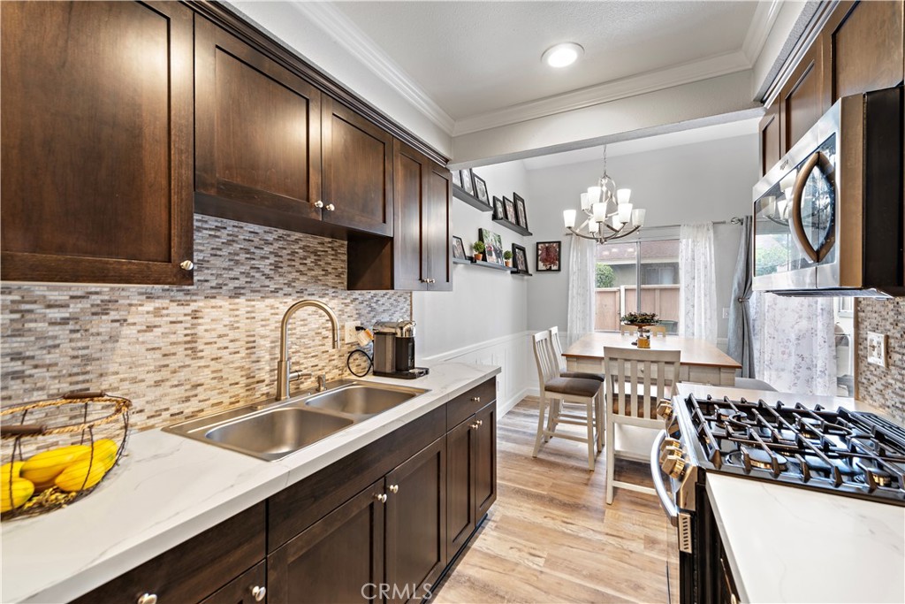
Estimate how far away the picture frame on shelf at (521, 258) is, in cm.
458.2
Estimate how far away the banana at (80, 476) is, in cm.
77.7
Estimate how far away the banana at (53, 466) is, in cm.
76.3
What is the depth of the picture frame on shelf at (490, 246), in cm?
382.4
